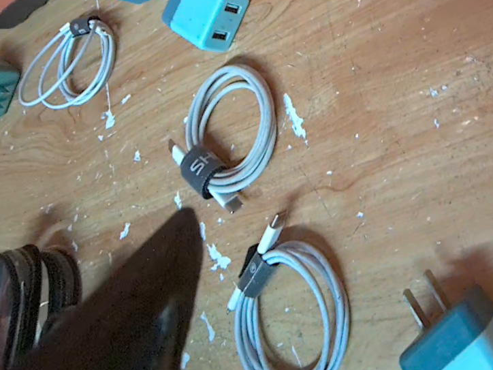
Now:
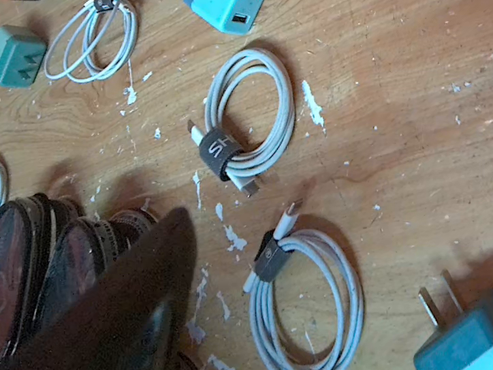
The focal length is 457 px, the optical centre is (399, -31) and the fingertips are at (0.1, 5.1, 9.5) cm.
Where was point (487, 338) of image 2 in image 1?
[469, 332]
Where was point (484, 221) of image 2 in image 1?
[465, 220]
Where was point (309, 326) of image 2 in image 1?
[295, 339]
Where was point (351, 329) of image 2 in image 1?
[337, 338]
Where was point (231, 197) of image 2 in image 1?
[213, 215]
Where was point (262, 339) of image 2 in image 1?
[248, 357]
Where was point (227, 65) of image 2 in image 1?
[208, 82]
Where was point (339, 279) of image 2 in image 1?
[324, 289]
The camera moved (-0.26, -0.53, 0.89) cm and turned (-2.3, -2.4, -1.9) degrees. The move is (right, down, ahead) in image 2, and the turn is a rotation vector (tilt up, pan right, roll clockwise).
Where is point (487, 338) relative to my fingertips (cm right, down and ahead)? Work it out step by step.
In image 1: (469, 332)
Lens distortion: small
With the camera's turn undone = (469, 332) rotated by (2.3, 2.4, 1.9) degrees = (475, 308)
Parallax in y = 308 - 338 = -30 px
Pixels from centre = 308 - (-31) = 339 px
Depth = (focal length · move down - pixels from centre · move ahead) / parallax = (457 · (-0.53) - 339 · 0.89) / (-30) = (-242.21 - 301.71) / (-30) = -543.92 / (-30) = 18.1 cm
Right of the camera ≈ 3.5 cm
Down from the camera ≈ 13.7 cm
From the fingertips = (right, down, depth) - fingertips = (3.5, 13.7, 18.1) - (0.1, 5.1, 9.5) = (3.4, 8.6, 8.6) cm
If I closed now, would that point be between the fingertips? no
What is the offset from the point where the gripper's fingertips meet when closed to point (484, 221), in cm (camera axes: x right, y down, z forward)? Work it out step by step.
In image 1: (465, 220)
Lens distortion: small
With the camera's turn undone = (465, 220) rotated by (2.3, 2.4, 1.9) degrees = (475, 200)
Parallax in y = 200 - 221 = -21 px
Pixels from centre = 200 - (-31) = 231 px
Depth = (focal length · move down - pixels from centre · move ahead) / parallax = (457 · (-0.53) - 231 · 0.89) / (-21) = (-242.21 - 205.59) / (-21) = -447.8 / (-21) = 21.3 cm
Right of the camera ≈ 4.0 cm
Down from the camera ≈ 11.0 cm
From the fingertips = (right, down, depth) - fingertips = (4.0, 11.0, 21.3) - (0.1, 5.1, 9.5) = (3.9, 5.9, 11.8) cm
If I closed now, would that point be between the fingertips? no
